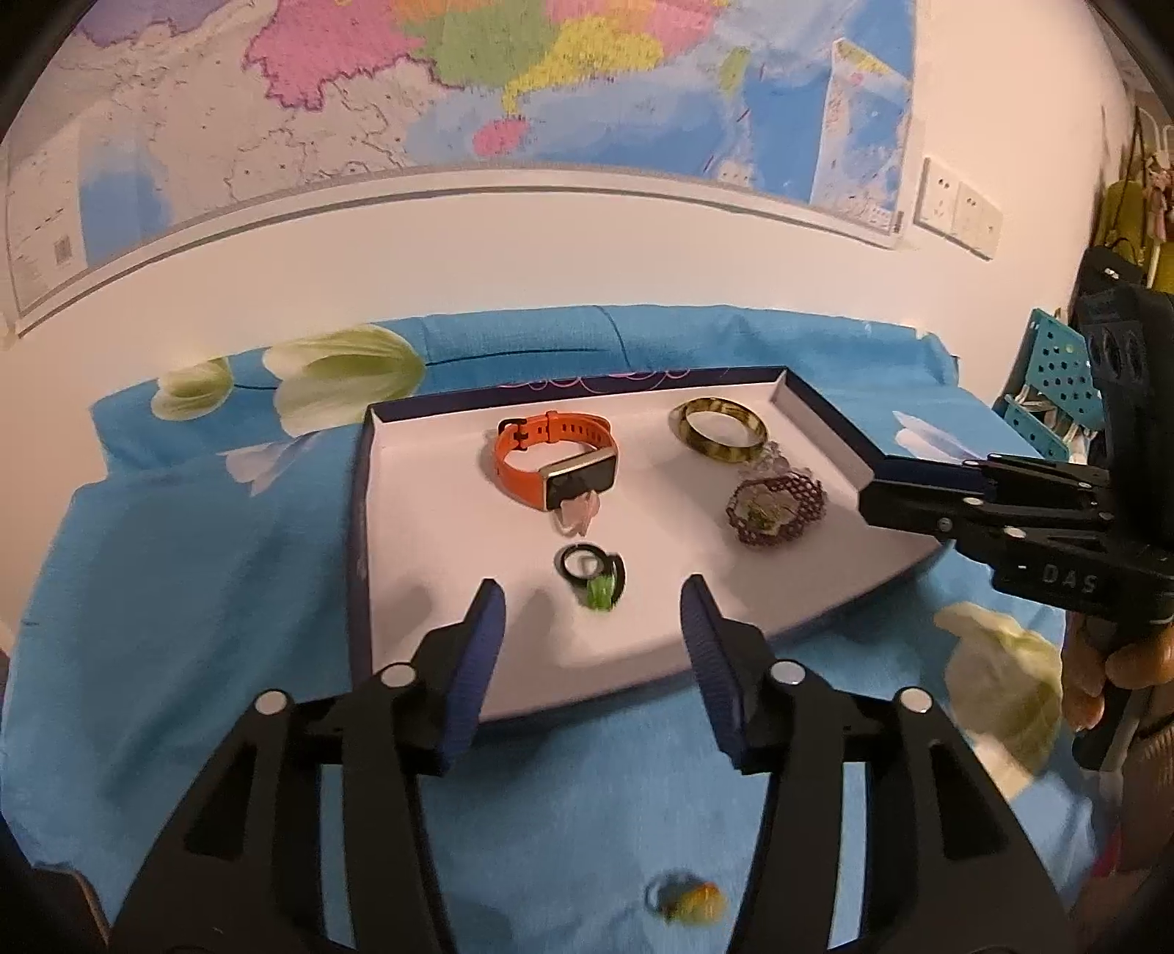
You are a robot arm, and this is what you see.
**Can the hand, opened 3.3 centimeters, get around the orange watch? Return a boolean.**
false

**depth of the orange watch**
21.4 centimeters

